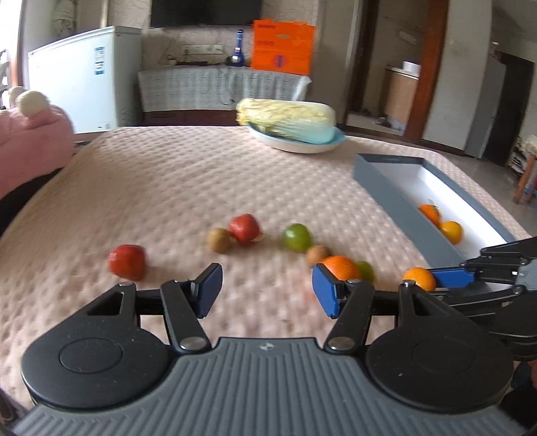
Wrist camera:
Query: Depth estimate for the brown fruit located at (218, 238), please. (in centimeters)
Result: Its depth is about 23.1cm.
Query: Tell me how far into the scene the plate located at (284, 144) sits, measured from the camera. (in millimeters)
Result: 433mm from the camera.
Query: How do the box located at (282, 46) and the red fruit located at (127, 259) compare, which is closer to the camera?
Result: The red fruit is the nearer one.
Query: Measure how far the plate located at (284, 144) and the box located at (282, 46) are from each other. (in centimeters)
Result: Estimated: 143.0cm.
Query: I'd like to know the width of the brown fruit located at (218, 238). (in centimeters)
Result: It's about 2.3cm across.
